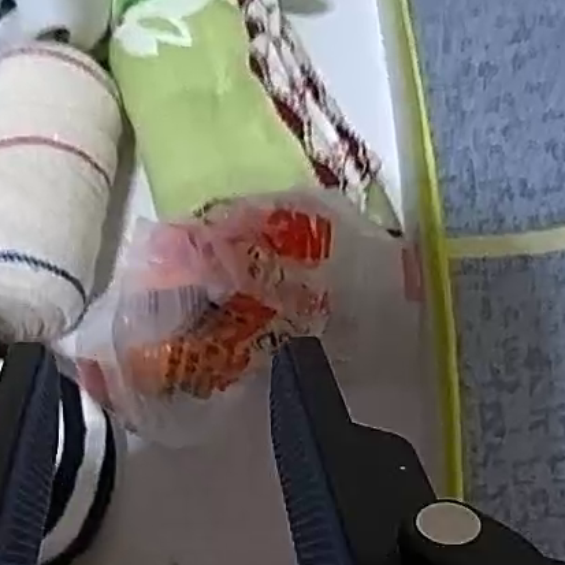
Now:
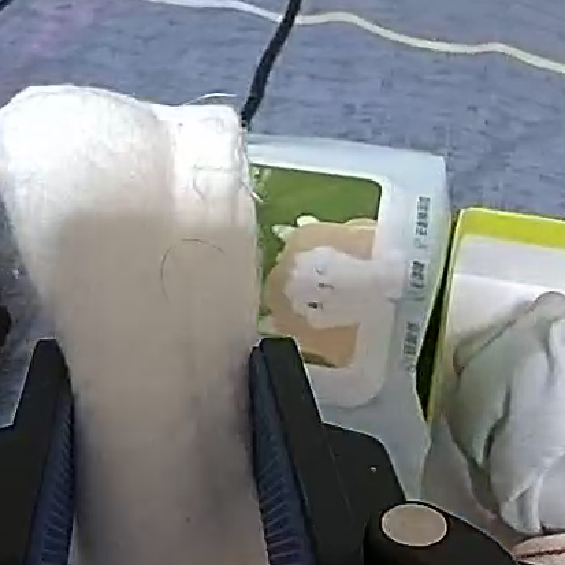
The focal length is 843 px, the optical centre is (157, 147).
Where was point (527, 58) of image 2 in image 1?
out of view
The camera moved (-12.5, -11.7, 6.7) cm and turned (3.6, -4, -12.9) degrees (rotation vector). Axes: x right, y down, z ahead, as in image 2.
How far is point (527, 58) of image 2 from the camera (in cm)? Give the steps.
In image 1: out of view, so can't triangulate
Estimated depth ≈ 40.4 cm
